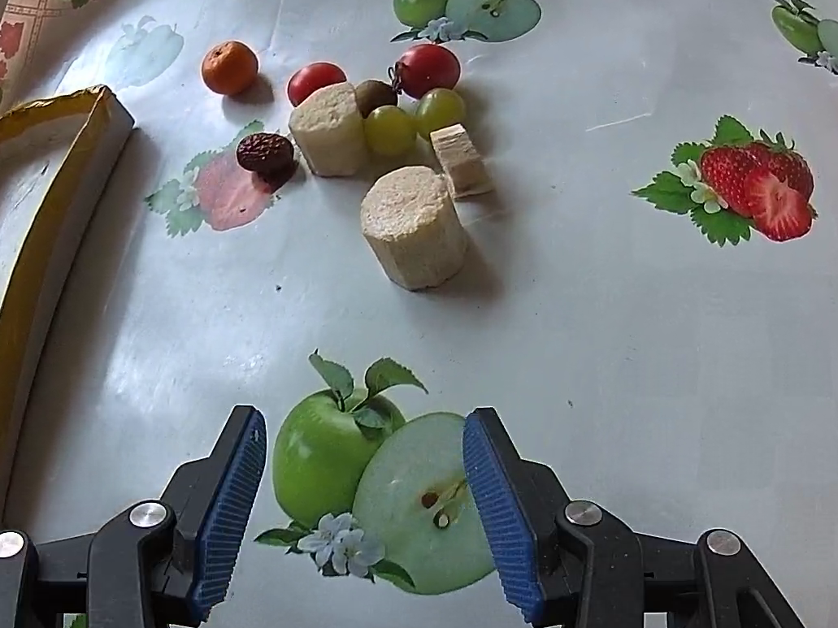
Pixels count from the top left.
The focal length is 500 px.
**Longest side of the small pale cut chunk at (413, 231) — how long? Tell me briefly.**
Judging from the image, the small pale cut chunk at (413, 231) is about 4.7cm long.

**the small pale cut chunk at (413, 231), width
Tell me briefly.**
To grasp the small pale cut chunk at (413, 231), the gripper must open about 3.4cm.

